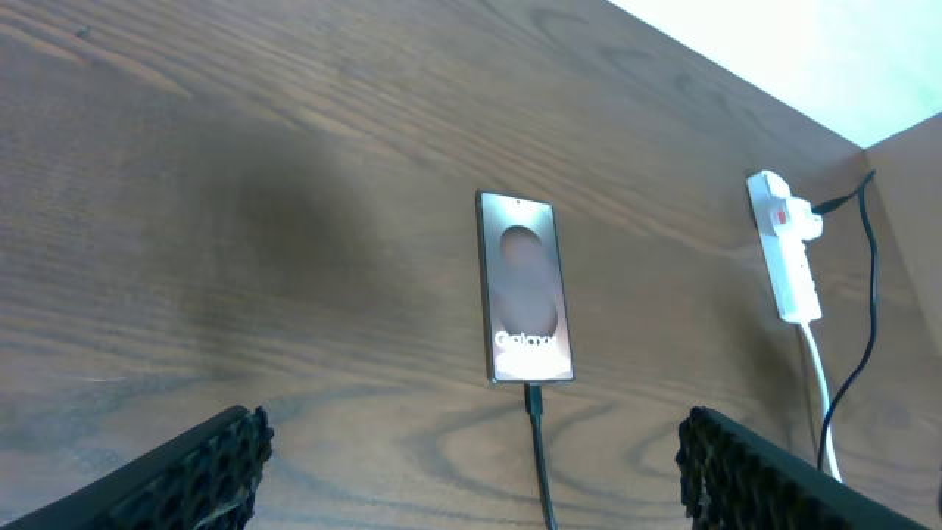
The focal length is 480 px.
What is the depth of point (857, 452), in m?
0.574
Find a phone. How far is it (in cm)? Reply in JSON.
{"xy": [518, 245], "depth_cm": 41.2}
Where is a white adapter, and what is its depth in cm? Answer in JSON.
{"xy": [789, 225], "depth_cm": 58.6}
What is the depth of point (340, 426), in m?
0.301
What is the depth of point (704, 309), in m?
0.518
